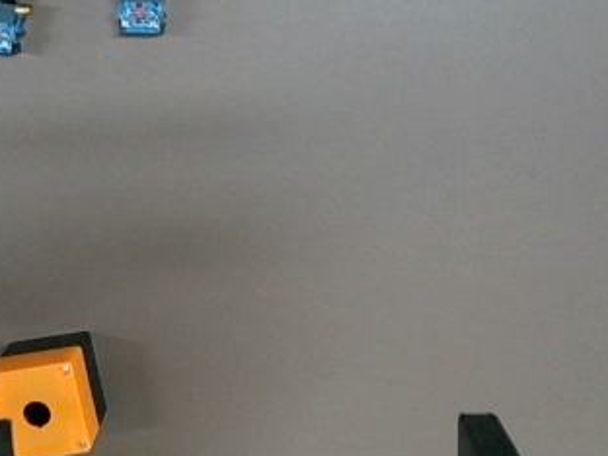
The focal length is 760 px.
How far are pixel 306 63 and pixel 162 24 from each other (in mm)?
119

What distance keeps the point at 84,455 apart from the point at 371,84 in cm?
41.2

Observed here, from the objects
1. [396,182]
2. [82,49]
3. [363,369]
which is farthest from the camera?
[363,369]

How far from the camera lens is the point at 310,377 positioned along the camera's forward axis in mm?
676

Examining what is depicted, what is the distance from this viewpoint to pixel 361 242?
0.644 metres

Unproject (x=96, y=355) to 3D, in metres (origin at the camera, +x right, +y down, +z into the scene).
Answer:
(-0.180, 0.110, 0.663)

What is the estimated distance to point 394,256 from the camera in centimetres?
64.9

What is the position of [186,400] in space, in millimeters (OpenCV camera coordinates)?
(-104, 150, 677)

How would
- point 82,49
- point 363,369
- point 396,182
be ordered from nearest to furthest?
point 82,49, point 396,182, point 363,369

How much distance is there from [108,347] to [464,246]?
31.9 cm

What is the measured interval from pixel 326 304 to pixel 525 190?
194 mm

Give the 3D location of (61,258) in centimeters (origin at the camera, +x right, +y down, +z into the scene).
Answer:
(-20.5, 2.5, 63.8)

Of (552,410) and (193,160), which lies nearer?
(193,160)

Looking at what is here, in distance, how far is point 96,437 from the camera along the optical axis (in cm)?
68.3

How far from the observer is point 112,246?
2.091 ft

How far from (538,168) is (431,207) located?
95 mm

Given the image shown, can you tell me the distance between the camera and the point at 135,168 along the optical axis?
620 mm

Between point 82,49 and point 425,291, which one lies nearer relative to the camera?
point 82,49

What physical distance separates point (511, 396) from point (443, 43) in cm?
31.7

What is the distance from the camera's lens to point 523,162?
631mm

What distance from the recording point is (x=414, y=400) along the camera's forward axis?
2.247 ft

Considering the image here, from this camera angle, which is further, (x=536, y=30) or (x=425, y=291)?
(x=425, y=291)

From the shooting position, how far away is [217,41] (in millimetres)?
595
